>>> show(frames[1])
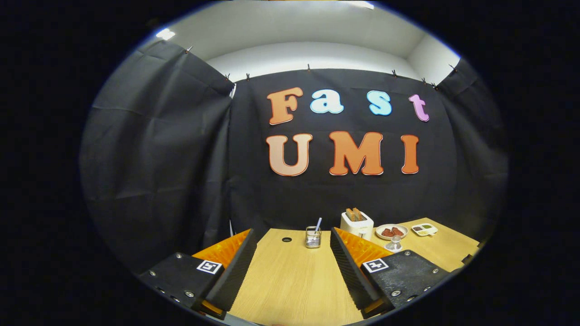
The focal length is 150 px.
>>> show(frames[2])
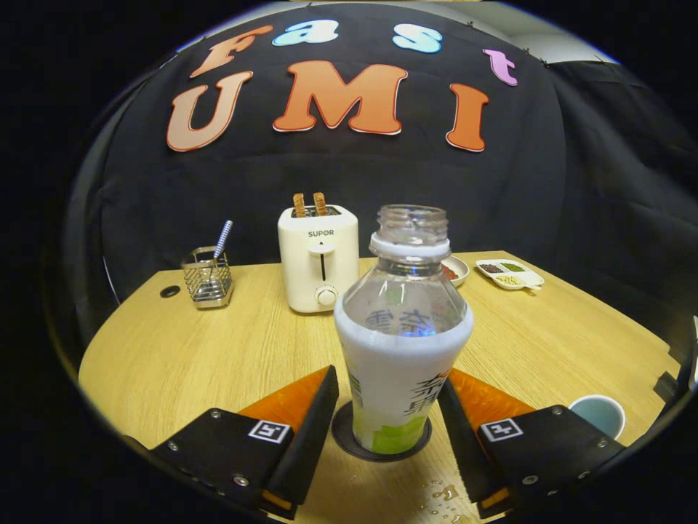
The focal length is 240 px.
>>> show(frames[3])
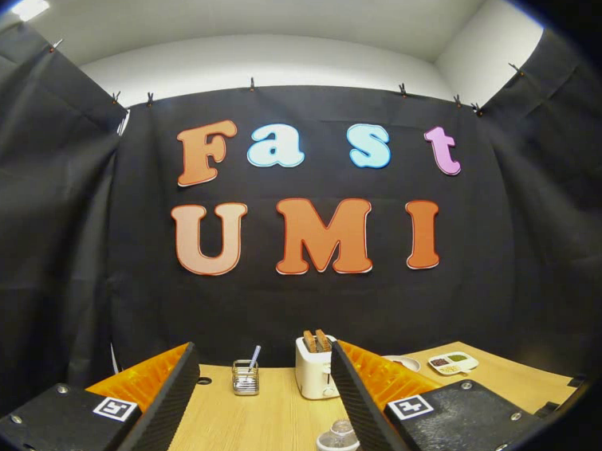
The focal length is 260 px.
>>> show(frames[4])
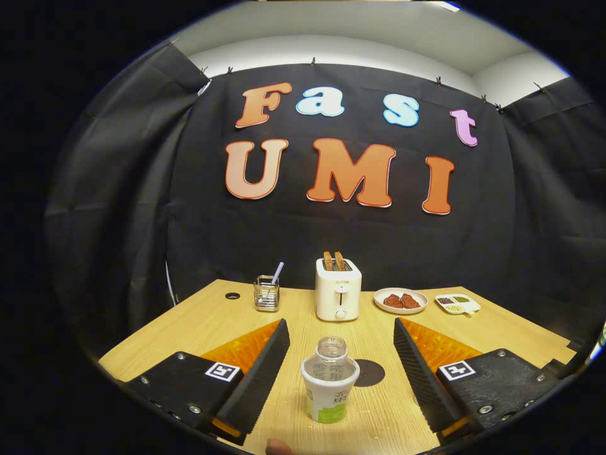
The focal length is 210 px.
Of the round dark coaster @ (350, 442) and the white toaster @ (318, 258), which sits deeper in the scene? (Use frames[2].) The white toaster
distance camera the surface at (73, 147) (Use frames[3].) 70.8 cm
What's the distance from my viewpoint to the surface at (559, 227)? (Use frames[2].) 77.7 cm
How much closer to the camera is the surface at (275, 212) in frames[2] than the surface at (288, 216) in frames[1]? 32.8 cm
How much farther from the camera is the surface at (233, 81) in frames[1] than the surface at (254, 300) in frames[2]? 79.5 cm
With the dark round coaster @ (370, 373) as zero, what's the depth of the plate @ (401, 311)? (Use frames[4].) 23.1 cm
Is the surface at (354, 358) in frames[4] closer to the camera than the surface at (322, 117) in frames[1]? Yes
